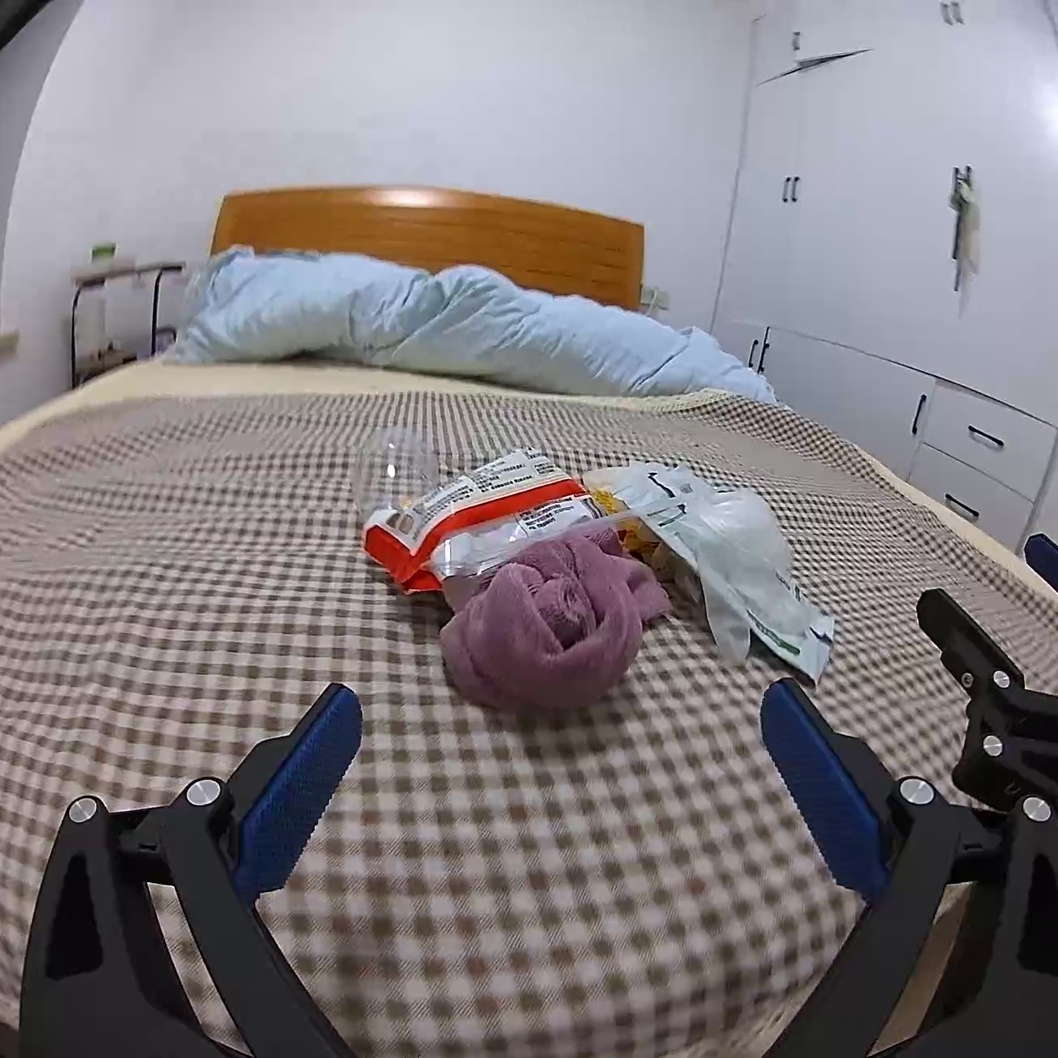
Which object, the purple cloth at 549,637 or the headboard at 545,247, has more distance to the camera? the headboard
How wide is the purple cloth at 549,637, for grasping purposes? The purple cloth at 549,637: about 62 mm.
